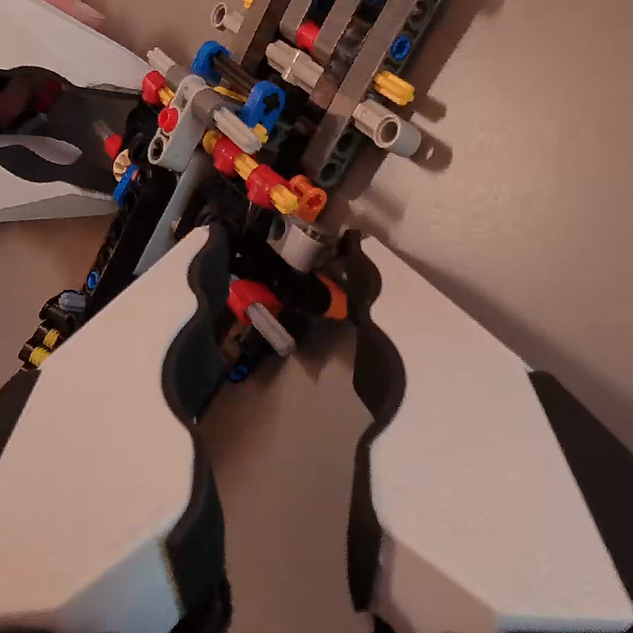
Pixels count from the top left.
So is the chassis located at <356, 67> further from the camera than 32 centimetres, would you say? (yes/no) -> no
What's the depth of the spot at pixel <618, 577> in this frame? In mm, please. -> 69 millimetres
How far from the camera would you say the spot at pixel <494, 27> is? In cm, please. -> 13.9 centimetres
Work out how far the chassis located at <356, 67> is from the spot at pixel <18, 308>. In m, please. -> 0.197 metres
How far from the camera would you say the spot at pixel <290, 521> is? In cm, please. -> 16.2 centimetres
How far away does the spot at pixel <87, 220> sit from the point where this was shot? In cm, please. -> 24.3 centimetres
